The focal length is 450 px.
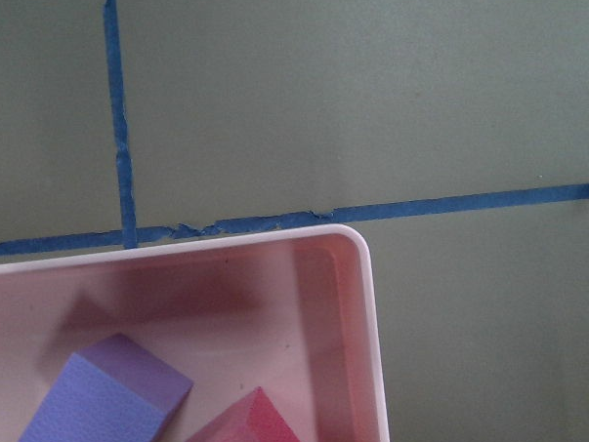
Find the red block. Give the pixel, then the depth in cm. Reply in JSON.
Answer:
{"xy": [248, 430], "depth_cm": 23.8}

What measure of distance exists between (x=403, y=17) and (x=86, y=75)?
223mm

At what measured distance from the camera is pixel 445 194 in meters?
0.301

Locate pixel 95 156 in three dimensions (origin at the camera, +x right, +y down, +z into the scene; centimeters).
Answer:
(-13.8, -4.5, 31.2)

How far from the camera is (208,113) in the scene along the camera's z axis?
1.017 feet

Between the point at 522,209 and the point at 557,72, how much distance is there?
0.095 metres

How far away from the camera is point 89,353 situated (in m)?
0.253

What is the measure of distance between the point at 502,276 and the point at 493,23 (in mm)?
170

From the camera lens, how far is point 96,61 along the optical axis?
315mm

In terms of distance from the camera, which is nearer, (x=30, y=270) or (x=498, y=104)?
(x=30, y=270)

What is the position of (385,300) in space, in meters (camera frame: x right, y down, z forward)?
(0.060, 0.052, 0.300)

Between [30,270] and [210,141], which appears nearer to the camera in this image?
[30,270]

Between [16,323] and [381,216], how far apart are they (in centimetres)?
25.9

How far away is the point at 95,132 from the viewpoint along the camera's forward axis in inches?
12.32

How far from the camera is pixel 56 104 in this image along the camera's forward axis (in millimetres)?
315

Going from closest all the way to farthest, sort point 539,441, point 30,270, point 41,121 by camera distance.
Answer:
point 30,270 < point 539,441 < point 41,121

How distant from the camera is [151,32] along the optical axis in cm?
31.4

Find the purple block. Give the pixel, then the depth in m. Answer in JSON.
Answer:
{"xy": [101, 407], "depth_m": 0.242}

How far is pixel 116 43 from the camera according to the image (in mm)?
315
